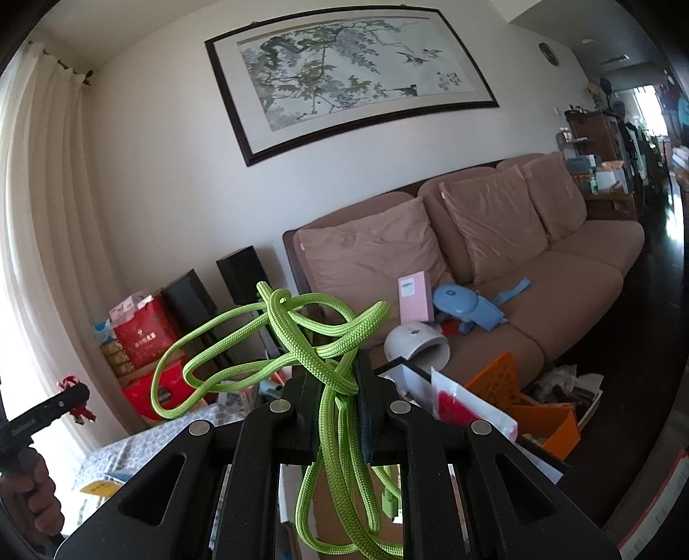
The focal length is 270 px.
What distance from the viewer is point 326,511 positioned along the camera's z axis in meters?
0.233

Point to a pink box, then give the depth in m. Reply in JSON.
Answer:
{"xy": [414, 297], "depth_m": 0.884}

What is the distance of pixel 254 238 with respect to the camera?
123.0cm

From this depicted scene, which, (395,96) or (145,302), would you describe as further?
(395,96)

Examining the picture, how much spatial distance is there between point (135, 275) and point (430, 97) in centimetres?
193.4

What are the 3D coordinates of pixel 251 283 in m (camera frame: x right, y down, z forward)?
(-0.363, -0.019, 1.088)

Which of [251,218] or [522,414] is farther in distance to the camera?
[251,218]

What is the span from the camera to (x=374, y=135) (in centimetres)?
121.2

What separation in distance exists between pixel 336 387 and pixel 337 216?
109.7 centimetres

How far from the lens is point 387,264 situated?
99.4cm

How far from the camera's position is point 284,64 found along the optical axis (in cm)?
105.6

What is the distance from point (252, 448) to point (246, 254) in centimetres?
109.1

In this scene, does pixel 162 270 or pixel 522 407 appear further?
pixel 162 270

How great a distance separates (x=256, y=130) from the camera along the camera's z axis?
1.120 metres

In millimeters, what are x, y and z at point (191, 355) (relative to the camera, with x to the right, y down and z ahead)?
(-591, 272, 941)

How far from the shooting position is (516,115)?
128.2 cm

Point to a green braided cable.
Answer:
(302,340)

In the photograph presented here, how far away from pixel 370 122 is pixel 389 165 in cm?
25.5

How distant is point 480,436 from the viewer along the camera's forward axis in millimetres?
61
